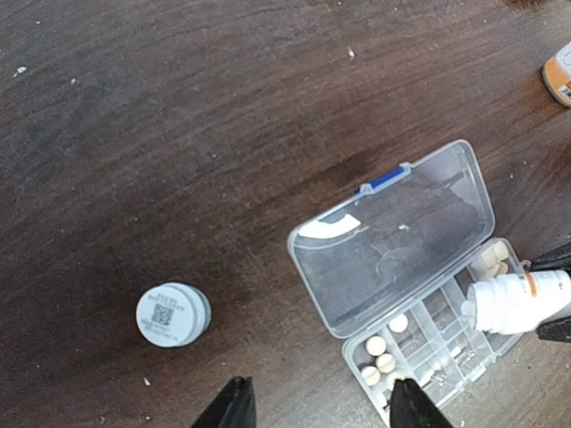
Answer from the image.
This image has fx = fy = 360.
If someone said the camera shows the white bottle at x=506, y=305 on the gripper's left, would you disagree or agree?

disagree

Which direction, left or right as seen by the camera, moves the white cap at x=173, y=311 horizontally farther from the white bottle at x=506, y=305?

left

